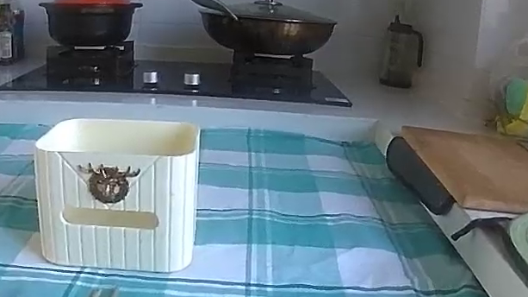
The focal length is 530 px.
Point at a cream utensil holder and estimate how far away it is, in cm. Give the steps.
Position in the image: (114, 183)
Endpoints: (36, 191), (195, 198)
Size in the image = sqrt((195 - 36)**2 + (198 - 191)**2) = 159 px
Physical size ~ 15.9 cm
Distance from the camera = focal length * physical size / size in the image = 530 * 15.9 / 159 = 53.0 cm
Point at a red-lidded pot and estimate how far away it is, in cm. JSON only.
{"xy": [85, 19], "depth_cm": 113.4}
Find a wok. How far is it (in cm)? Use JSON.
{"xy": [267, 27], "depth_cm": 107.3}
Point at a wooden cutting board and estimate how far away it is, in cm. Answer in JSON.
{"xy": [487, 171], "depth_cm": 65.2}
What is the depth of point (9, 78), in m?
1.173
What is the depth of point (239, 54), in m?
1.179
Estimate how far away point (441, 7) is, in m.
1.147
